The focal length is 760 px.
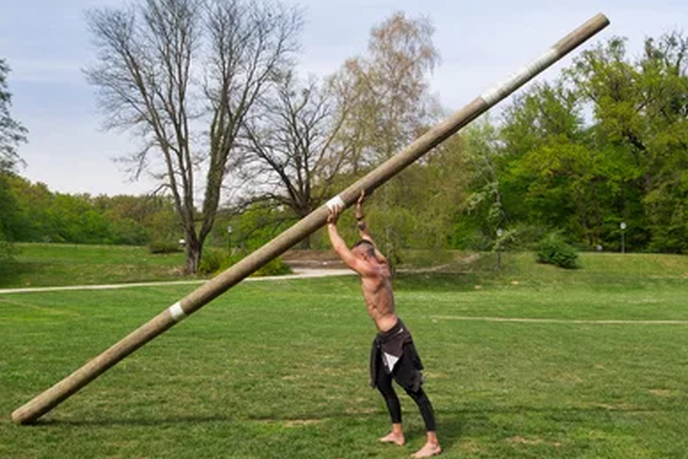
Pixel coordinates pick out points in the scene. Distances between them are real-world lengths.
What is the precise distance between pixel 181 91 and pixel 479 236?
27312 mm

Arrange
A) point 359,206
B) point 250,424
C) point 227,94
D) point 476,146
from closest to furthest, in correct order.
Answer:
1. point 359,206
2. point 250,424
3. point 227,94
4. point 476,146

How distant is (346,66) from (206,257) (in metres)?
15.1

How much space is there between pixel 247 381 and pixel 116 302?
1648 centimetres

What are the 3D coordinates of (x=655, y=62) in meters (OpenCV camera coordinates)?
(27.82, -14.98, 69.30)

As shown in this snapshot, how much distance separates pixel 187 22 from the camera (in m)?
47.4

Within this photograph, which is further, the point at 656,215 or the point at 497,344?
the point at 656,215

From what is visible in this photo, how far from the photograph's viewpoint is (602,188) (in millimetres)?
71236

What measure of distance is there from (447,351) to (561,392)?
419 centimetres

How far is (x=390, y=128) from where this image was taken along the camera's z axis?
39423 millimetres

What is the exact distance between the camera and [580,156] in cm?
6706

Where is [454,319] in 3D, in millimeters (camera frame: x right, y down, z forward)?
(3176, 2598, 22244)

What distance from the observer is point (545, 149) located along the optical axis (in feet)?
224

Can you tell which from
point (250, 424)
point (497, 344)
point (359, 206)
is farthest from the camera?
point (497, 344)

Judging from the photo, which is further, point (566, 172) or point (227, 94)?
point (566, 172)

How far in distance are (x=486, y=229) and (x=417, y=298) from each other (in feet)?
132

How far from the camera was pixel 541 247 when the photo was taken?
5272cm

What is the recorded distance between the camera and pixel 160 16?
46892 mm

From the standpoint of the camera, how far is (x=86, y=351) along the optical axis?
13732 millimetres

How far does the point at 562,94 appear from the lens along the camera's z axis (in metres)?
73.7

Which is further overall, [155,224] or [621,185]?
[621,185]

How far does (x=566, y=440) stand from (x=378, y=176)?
3444 millimetres

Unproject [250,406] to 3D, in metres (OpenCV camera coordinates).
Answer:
(-1.16, 2.19, 9.44)
